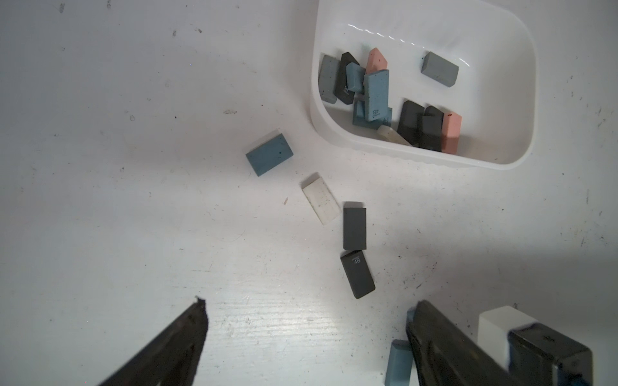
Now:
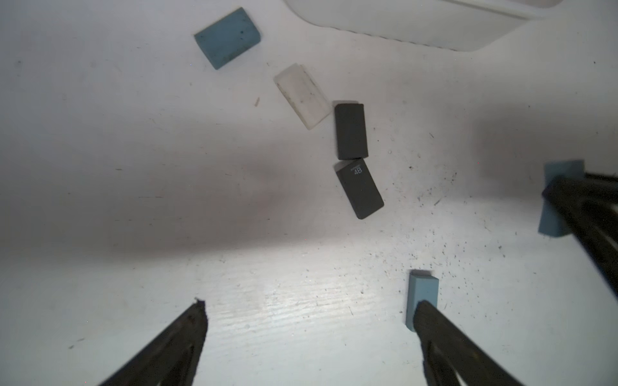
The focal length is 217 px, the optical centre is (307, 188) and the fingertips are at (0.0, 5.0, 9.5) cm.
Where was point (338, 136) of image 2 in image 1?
[344, 231]
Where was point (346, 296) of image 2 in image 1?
[339, 357]
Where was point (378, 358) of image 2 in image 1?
out of view
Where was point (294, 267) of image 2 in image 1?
[301, 331]
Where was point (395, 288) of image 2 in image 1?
[379, 354]
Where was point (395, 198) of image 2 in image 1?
[385, 281]
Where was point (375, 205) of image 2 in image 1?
[369, 288]
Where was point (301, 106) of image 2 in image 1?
[319, 209]
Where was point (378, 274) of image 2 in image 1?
[366, 341]
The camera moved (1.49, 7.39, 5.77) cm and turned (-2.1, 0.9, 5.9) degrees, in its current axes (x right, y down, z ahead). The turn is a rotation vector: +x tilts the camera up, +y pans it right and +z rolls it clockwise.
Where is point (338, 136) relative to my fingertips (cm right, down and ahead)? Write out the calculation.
Same point in image 1: (344, 231)
Lens distortion: small, but non-square pixels can throw off triangulation
Depth ≈ 18.3 cm
Right of the camera ≈ 2.6 cm
Down from the camera ≈ -4.1 cm
From the fingertips = (right, down, depth) - fingertips = (2.6, -4.1, 18.3) - (0.0, 5.0, 9.5) = (2.6, -9.1, 8.8) cm
Is that point where the fingertips would close? no
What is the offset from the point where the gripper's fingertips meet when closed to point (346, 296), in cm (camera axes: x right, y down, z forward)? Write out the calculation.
Same point in image 1: (339, 357)
Lens distortion: small, but non-square pixels can throw off triangulation
Depth ≈ 18.7 cm
Right of the camera ≈ 3.3 cm
Down from the camera ≈ 8.7 cm
From the fingertips = (right, down, depth) - fingertips = (3.3, 8.7, 18.7) - (0.0, 5.0, 9.5) = (3.3, 3.7, 9.2) cm
Is that point where the fingertips would close? no
